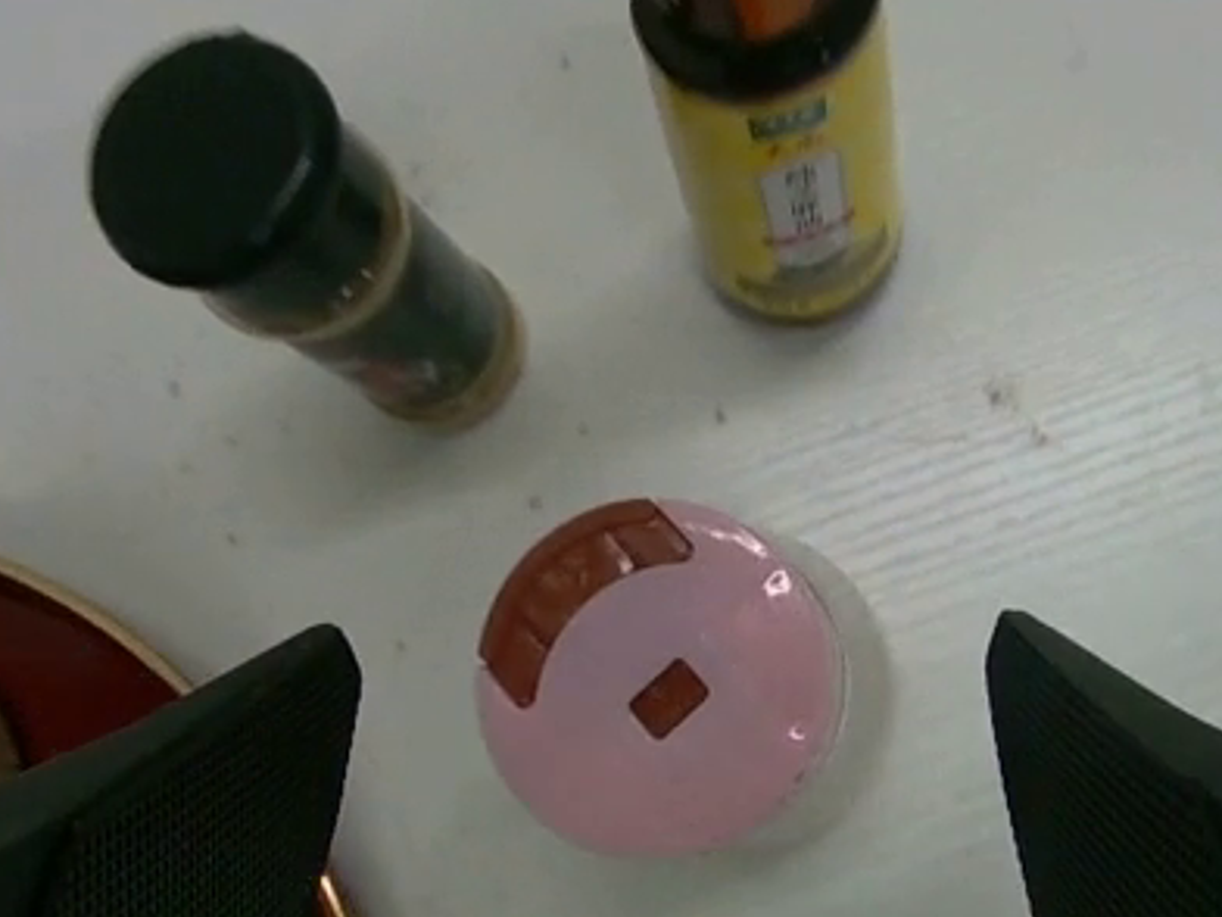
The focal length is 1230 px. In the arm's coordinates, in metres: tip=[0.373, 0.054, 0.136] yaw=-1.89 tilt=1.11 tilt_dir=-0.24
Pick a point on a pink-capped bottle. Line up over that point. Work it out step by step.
Pink-capped bottle: pixel (659, 672)
Spot straight below the gripper: (683, 654)
Error right in the image ≈ -0.003 m
Error up in the image ≈ -0.002 m
Image right, in the arm's axes = (cos(yaw), sin(yaw)) = (cos(-1.89), sin(-1.89)) = (-0.314, -0.949)
Image up, in the arm's axes = (-sin(yaw), cos(yaw)) = (0.949, -0.314)
Move = error right × image right + error up × image up = -0.003 × (-0.314, -0.949) + (-0.002) × (0.949, -0.314) = (-0.001, 0.003) m
Goal = tip + move = (0.373, 0.054) + (-0.001, 0.003) = (0.372, 0.057) m
Length of the move = √((-0.001)² + 0.003²) = 0.003 m
Lined up before moving (within 0.02 m)? 0.003 < 0.02, so yes
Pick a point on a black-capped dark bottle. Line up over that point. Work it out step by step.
Black-capped dark bottle: pixel (285, 229)
Spot straight below the gripper: (683, 654)
Error right in the image ≈ -0.060 m
Error up in the image ≈ 0.064 m
Image right, in the arm's axes = (cos(yaw), sin(yaw)) = (cos(-1.89), sin(-1.89)) = (-0.314, -0.949)
Image up, in the arm's axes = (-sin(yaw), cos(yaw)) = (0.949, -0.314)
Move = error right × image right + error up × image up = -0.060 × (-0.314, -0.949) + 0.064 × (0.949, -0.314) = (0.080, 0.037) m
Goal = tip + move = (0.373, 0.054) + (0.080, 0.037) = (0.453, 0.091) m
Length of the move = √(0.080² + 0.037²) = 0.088 m
Lined up before moving (within 0.02 m)? 0.088 ≥ 0.02, so no
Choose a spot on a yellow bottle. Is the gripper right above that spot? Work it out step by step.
Yellow bottle: pixel (768, 42)
Spot straight below the gripper: (683, 654)
Error right in the image ≈ 0.013 m
Error up in the image ≈ 0.083 m
Image right, in the arm's axes = (cos(yaw), sin(yaw)) = (cos(-1.89), sin(-1.89)) = (-0.314, -0.949)
Image up, in the arm's axes = (-sin(yaw), cos(yaw)) = (0.949, -0.314)
Move = error right × image right + error up × image up = 0.013 × (-0.314, -0.949) + 0.083 × (0.949, -0.314) = (0.075, -0.038) m
Goal = tip + move = (0.373, 0.054) + (0.075, -0.038) = (0.448, 0.016) m
Length of the move = √(0.075² + (-0.038)²) = 0.084 m
Lined up (within 0.02 m)? 0.084 ≥ 0.02, so no
